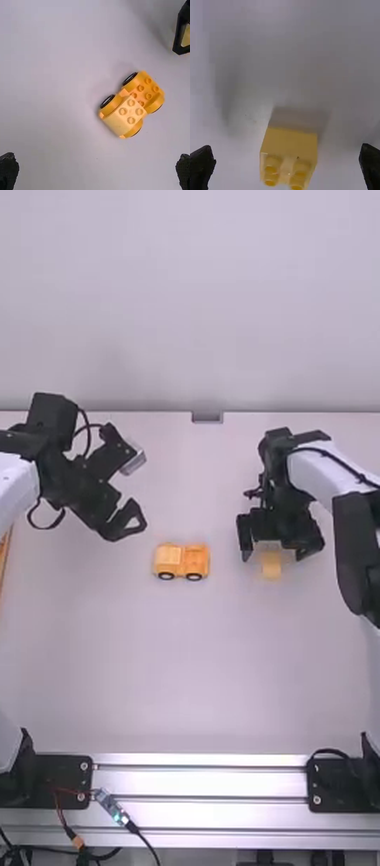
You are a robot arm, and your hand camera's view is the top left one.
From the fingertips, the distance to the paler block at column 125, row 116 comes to 12 centimetres.
